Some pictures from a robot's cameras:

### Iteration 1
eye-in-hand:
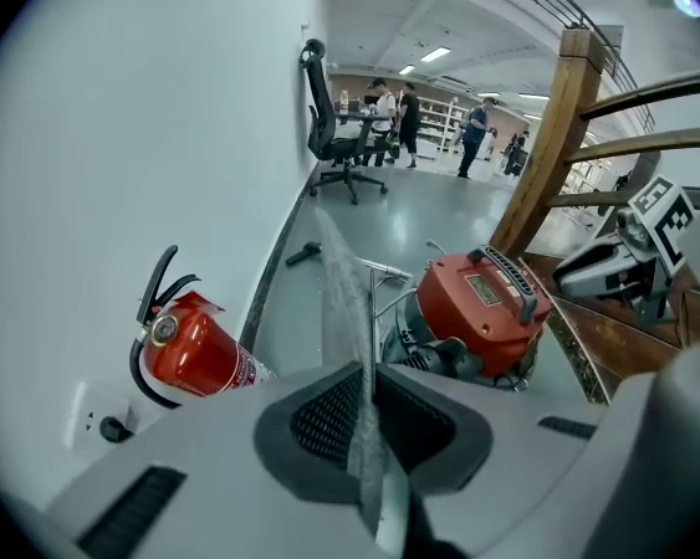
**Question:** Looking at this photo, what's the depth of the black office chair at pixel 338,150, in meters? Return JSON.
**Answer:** {"result_m": 1.16}

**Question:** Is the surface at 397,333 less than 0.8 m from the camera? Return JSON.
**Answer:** {"result": true}

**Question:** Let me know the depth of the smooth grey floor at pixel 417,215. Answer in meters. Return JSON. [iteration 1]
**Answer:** {"result_m": 1.32}

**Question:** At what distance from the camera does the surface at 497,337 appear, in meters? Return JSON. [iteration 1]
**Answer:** {"result_m": 0.19}


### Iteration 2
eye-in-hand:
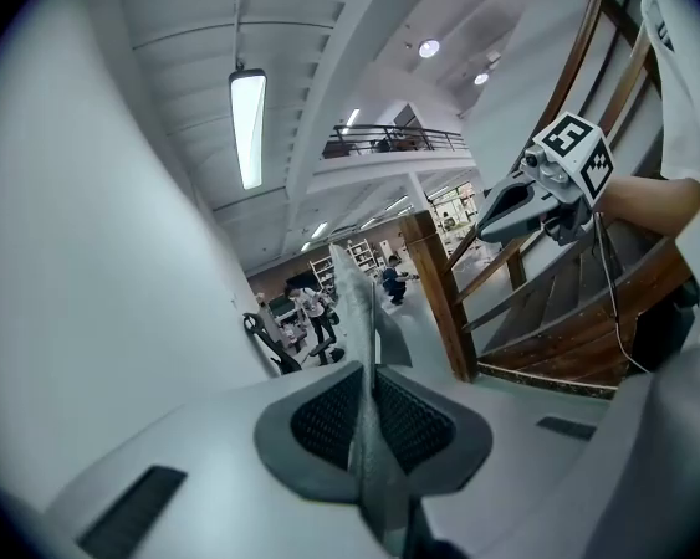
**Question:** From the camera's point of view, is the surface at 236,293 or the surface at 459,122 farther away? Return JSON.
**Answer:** {"result": "surface at 459,122"}

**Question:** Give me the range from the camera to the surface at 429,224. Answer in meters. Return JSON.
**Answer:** {"result_m": 1.02}

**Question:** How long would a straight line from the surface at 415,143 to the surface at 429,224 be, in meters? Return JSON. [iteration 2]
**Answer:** {"result_m": 4.60}

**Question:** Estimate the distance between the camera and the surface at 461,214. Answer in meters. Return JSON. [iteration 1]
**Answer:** {"result_m": 1.42}

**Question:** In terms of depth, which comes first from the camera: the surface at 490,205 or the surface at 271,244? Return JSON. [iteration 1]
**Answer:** {"result": "surface at 271,244"}

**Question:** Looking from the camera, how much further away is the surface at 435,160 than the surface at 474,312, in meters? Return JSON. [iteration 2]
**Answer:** {"result_m": 1.76}

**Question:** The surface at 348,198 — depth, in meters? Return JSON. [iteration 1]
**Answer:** {"result_m": 1.47}

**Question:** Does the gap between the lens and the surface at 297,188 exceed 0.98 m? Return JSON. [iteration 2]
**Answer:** {"result": true}

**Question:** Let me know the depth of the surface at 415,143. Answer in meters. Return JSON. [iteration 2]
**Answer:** {"result_m": 4.05}

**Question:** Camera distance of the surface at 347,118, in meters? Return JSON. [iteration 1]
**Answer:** {"result_m": 1.35}

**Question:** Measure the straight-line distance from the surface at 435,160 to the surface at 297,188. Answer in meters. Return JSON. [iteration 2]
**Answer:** {"result_m": 3.55}

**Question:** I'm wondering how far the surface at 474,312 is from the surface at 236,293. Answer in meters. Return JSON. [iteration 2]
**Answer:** {"result_m": 2.75}

